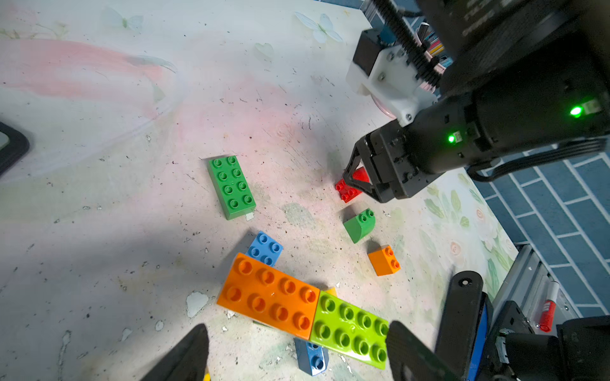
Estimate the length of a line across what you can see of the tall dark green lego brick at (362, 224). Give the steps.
Actual span: about 4.2 cm
Endpoints: (348, 233), (375, 217)
Span in pixels = sqrt((375 - 348)^2 + (233 - 217)^2) = 31 px
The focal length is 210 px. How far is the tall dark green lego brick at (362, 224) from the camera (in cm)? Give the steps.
Depth = focal length * actual span / span in pixels = 210 * 4.2 / 31 = 28.5 cm
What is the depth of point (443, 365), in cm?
6.6
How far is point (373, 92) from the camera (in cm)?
19.6
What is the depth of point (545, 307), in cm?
43.9
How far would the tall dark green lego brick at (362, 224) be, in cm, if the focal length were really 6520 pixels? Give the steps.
Depth = focal length * actual span / span in pixels = 6520 * 4.2 / 31 = 883.4 cm
